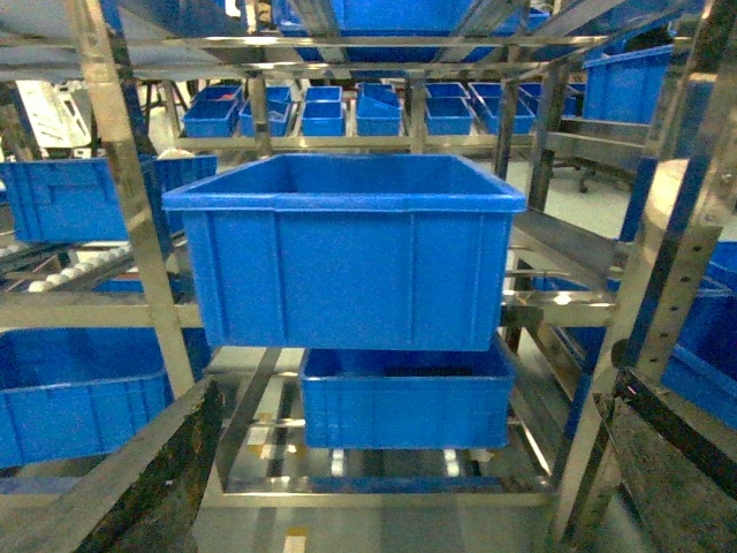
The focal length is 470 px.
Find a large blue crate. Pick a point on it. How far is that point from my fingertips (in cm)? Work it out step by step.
Where the fingertips would meet: pixel (421, 394), depth ≈ 10.0 cm
Large blue crate: pixel (370, 252), depth ≈ 45.5 cm
Ahead = object depth - fingertip depth = 45.5 - 10.0 = 35.5 cm
Right of the fingertips ≈ -1.9 cm
Down from the fingertips ≈ -5.7 cm
Distance = sqrt(ahead^2 + right^2 + down^2) = sqrt(35.5^2 + (-1.9)^2 + (-5.7)^2) = 36.0 cm
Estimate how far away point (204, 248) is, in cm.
46.0
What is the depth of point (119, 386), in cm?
88.7
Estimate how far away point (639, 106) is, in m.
0.993
